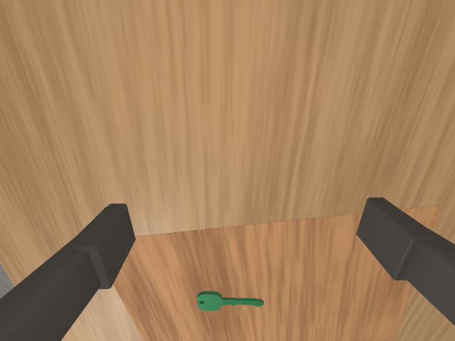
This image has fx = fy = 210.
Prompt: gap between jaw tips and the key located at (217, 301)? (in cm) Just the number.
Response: 10.9

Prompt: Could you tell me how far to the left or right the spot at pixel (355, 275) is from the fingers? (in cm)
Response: 8.8 to the right

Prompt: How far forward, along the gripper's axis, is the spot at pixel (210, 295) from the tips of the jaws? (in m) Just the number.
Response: 0.029

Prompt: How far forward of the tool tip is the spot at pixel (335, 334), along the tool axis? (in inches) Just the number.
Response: 1.1

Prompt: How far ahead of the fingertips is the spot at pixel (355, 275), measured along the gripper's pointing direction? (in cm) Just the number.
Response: 2.9

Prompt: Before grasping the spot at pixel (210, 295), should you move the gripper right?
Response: No

